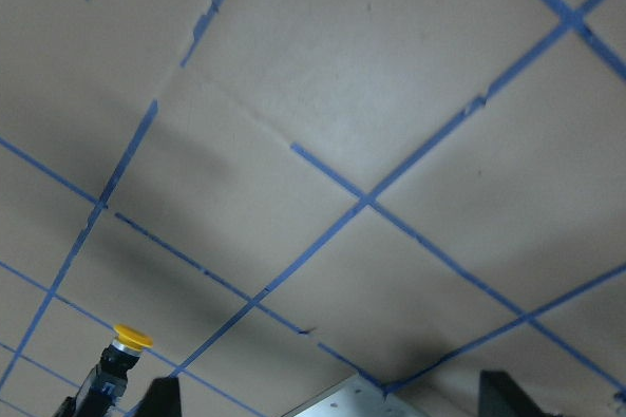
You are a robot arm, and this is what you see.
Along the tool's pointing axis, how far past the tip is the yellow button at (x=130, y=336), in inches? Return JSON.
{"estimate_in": 14.2}

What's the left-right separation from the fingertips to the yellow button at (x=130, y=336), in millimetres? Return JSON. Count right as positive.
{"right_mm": -187}

